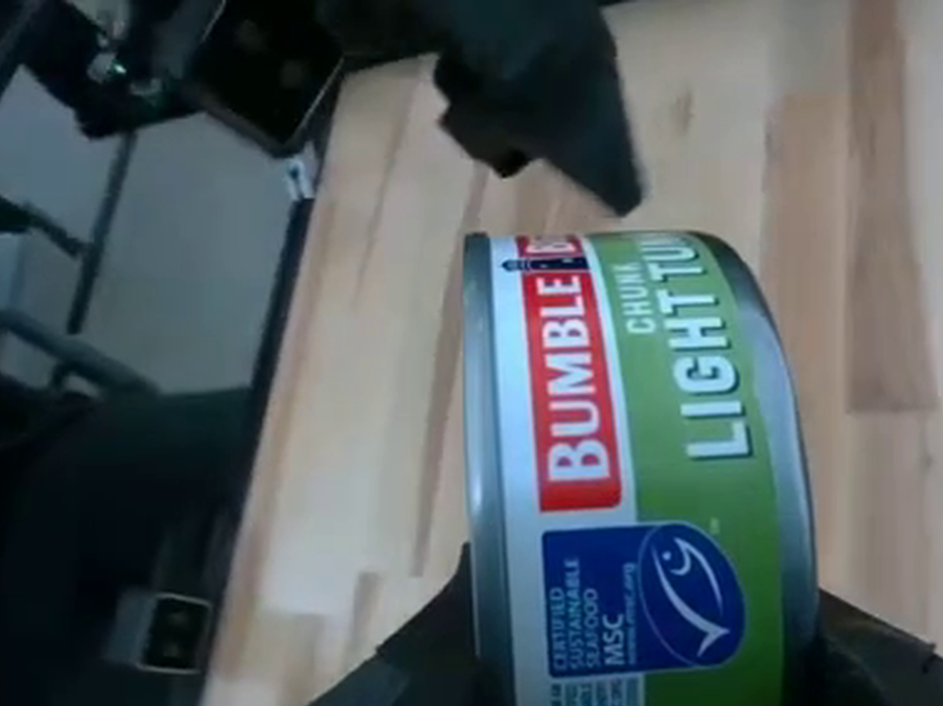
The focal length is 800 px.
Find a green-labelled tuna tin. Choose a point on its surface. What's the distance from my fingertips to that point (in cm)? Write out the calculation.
Where the fingertips would meet: at (633, 590), depth ≈ 10.9 cm
Green-labelled tuna tin: at (644, 578), depth ≈ 7.9 cm
Ahead = object depth − fingertip depth = 7.9 − 10.9 = -3.0 cm
Right of the fingertips ≈ -0.2 cm
Down from the fingertips ≈ -0.6 cm
Total distance = √(ahead² + right² + down²) = √((-3.0)² + (-0.2)² + (-0.6)²) = 3.1 cm
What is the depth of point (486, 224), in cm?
52.4
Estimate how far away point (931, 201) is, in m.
0.40
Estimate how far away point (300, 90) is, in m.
0.24
